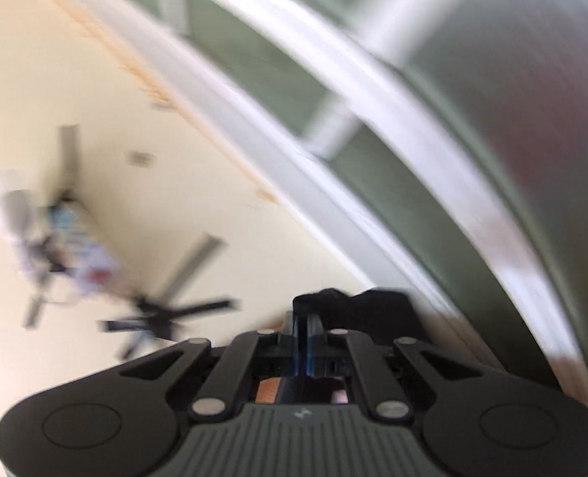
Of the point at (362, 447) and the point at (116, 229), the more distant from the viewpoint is the point at (116, 229).
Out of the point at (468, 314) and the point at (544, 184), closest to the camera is the point at (544, 184).
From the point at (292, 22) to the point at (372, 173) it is nineteen centimetres.
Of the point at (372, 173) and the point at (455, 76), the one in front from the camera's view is the point at (455, 76).
